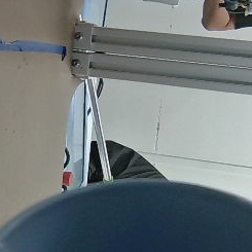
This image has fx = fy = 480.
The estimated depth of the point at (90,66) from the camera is 580 mm.
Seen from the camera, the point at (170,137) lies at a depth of 2514 mm.
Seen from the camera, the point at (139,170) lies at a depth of 1568 mm.
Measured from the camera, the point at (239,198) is 159 mm away.
